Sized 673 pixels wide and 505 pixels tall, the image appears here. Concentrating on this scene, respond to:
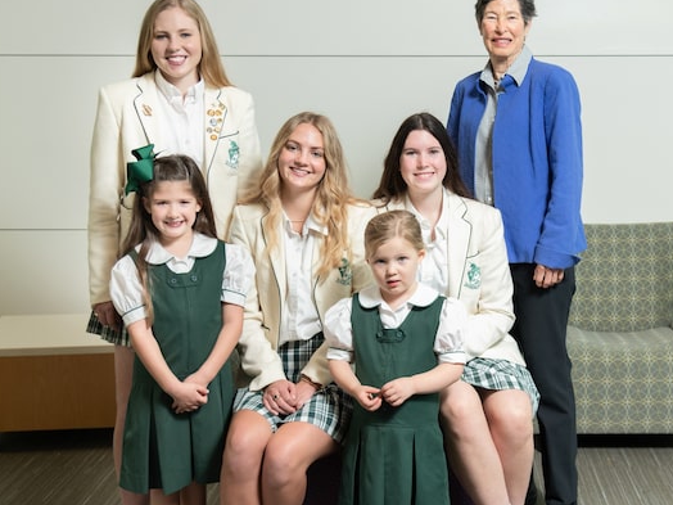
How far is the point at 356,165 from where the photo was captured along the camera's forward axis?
14.1ft

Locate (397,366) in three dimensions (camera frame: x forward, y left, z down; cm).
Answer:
(251, -15, 29)

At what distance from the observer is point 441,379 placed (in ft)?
8.21

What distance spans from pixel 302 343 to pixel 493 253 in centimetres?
60

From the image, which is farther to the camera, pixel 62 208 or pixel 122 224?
pixel 62 208

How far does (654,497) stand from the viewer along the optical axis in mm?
3306

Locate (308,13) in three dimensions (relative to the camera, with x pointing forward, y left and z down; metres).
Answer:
(4.23, 0.12, -1.01)

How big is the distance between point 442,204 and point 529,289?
402 mm

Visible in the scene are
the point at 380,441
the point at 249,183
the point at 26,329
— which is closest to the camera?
the point at 380,441

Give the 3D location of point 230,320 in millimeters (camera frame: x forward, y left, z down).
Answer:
(2672, 282, 181)

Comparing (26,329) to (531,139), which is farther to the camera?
(26,329)

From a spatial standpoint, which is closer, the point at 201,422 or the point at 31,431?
the point at 201,422

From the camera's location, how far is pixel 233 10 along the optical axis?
423 centimetres

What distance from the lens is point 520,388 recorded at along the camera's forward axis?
274 cm

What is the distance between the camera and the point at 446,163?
285cm

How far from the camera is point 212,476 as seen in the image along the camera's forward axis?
8.75 ft

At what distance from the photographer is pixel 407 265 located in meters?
2.51

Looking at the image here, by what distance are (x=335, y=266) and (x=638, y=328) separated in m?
1.81

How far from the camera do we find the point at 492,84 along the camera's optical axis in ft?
9.77

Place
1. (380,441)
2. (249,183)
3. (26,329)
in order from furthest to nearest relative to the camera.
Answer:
1. (26,329)
2. (249,183)
3. (380,441)

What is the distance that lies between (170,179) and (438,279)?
80 cm

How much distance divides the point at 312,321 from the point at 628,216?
204 centimetres

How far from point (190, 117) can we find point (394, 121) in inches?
63.8
